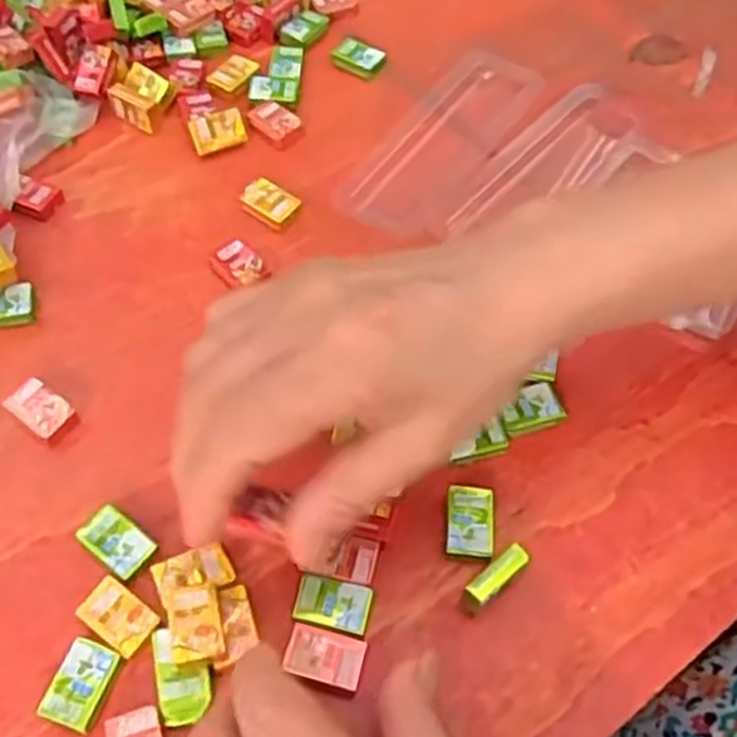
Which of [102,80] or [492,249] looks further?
[102,80]

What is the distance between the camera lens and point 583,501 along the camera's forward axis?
1.058 ft

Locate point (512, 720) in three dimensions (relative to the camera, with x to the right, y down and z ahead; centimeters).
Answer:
(4.7, 11.4, 27.9)

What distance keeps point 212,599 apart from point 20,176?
0.226 meters

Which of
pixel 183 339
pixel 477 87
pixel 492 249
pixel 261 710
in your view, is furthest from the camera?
pixel 477 87

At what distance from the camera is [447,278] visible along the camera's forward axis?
25.4 centimetres

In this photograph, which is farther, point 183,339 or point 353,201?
point 353,201

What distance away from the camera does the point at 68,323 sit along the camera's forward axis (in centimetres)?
35.8

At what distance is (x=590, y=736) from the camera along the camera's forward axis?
0.276 metres

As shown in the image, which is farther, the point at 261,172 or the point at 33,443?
the point at 261,172

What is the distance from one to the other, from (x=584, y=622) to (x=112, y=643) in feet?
0.527

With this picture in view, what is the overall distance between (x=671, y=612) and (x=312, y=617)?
126 millimetres

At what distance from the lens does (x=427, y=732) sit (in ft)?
0.799

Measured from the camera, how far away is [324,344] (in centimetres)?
23.5

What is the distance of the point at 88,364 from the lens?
0.345 metres

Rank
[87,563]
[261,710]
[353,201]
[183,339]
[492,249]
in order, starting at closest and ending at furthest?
1. [261,710]
2. [492,249]
3. [87,563]
4. [183,339]
5. [353,201]

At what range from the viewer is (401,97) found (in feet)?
1.443

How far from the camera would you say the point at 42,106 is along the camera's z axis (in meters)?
0.409

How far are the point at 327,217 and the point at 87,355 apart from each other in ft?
0.402

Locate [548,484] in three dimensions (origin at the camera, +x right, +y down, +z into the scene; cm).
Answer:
(6.8, 4.4, 32.6)

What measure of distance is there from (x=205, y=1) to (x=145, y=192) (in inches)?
4.94

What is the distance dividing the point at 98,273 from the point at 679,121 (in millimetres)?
294

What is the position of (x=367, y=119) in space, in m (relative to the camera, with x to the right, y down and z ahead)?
(-0.001, -0.126, 0.430)
